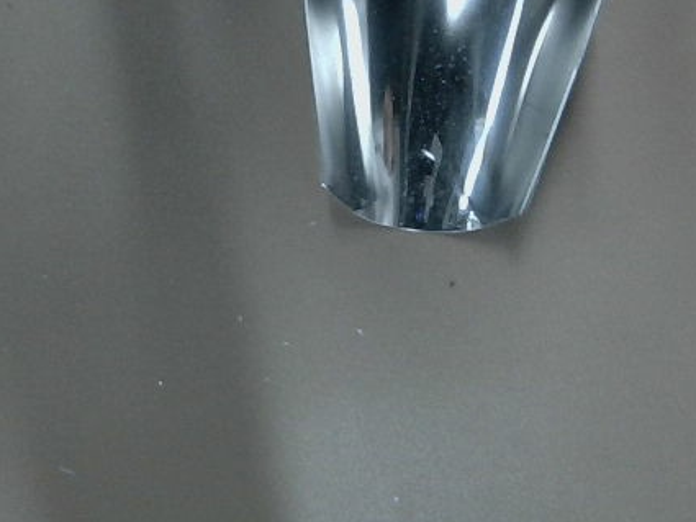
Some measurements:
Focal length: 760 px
Is the surface at (x=143, y=270) out past 20 centimetres from the camera? Answer yes or no.
Answer: Yes.
Would you say the surface at (x=384, y=97) sits under 15 centimetres away from the camera? Answer yes or no.
Answer: No.
Looking at this photo, what's the depth of the surface at (x=665, y=48)? [cm] Digits only.
Answer: 26.5
Camera distance of the surface at (x=551, y=377)? [cm] Digits only.
Answer: 27.9
Tell me the distance between the camera and the surface at (x=69, y=251). [cm] Digits only.
Answer: 27.5
The surface at (x=253, y=200) and the surface at (x=69, y=251): distance? [cm] Digits only.
Answer: 6.9
Is the separation between the surface at (x=197, y=362) and the camera under 20 centimetres? Answer yes or no.
Answer: No.
